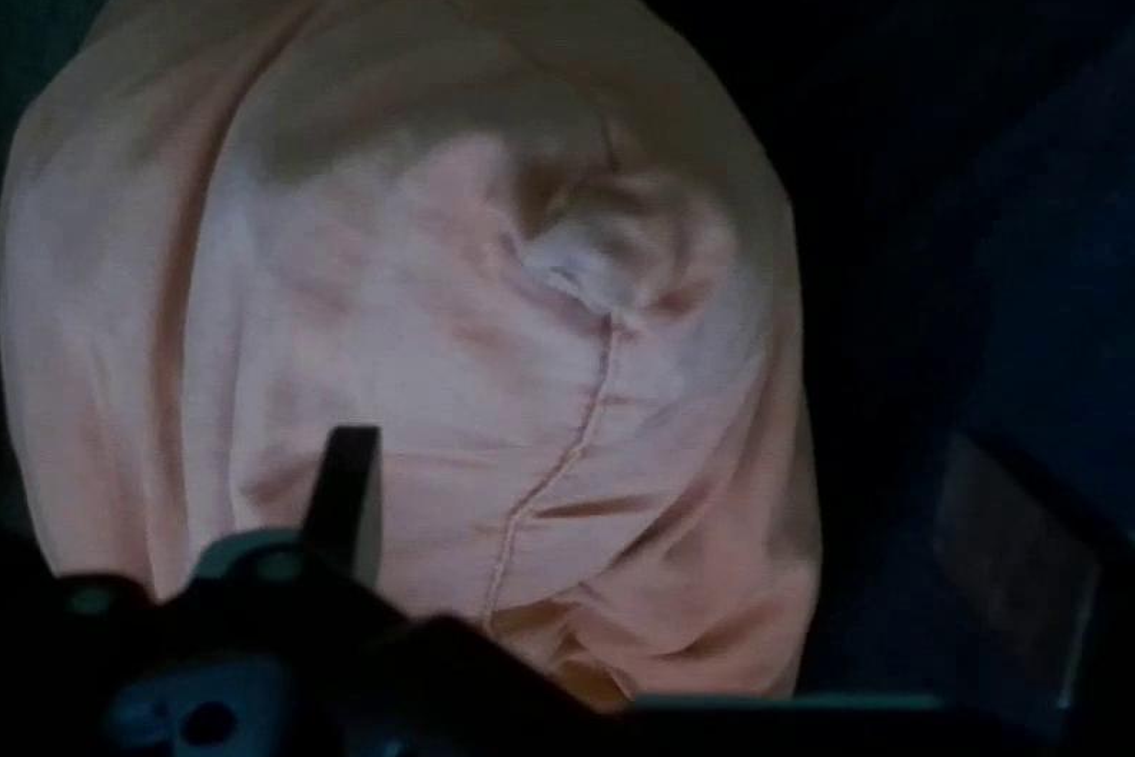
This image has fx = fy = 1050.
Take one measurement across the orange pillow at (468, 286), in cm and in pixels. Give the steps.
Physical size ≈ 22.6 cm
Opposite edges: (8, 172), (798, 368)
Size in the image = √((798 - 8)² + (368 - 172)²) = 814 px
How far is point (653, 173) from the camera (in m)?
0.167
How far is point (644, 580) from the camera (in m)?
0.316
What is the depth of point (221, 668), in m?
0.112
